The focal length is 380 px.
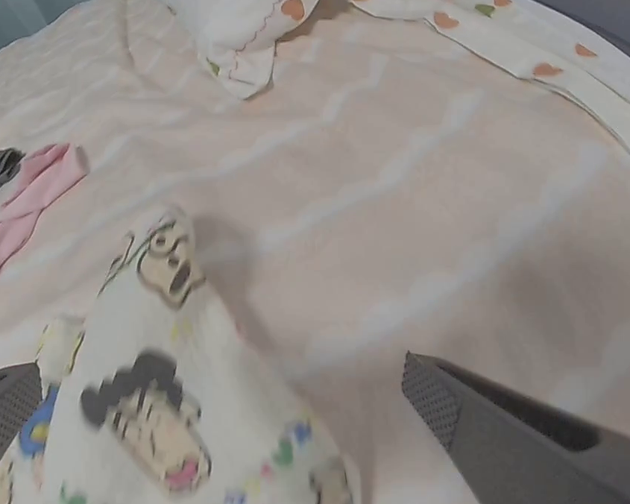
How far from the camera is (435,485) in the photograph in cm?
14.7

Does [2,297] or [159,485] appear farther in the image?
[2,297]

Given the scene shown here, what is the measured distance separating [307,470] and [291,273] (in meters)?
0.101

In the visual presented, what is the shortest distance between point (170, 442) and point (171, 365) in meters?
0.031

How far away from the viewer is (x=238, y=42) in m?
0.318

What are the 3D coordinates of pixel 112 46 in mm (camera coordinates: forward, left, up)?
(424, 268, 276)

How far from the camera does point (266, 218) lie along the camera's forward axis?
23.5 cm

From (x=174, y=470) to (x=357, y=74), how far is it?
0.905 ft

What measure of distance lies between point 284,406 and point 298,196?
0.126 meters

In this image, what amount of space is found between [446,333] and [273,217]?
4.57 inches

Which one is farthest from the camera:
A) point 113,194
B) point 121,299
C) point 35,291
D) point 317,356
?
point 113,194

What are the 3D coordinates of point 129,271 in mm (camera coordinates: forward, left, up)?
(167, 85, -11)

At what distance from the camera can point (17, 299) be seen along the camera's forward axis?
8.89 inches

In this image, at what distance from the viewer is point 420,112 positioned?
24.4 centimetres

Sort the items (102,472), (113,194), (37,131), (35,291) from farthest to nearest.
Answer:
(37,131) > (113,194) > (35,291) > (102,472)

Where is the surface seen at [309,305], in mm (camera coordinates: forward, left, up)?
(201, 2, -27)

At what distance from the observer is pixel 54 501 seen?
129 mm

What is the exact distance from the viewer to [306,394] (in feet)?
0.579

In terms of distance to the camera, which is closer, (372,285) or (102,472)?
(102,472)

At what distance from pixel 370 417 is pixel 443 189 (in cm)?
12.2

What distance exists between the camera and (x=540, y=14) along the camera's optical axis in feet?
0.948

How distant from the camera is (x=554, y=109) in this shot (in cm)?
21.8

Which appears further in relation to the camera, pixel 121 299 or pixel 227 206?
pixel 227 206
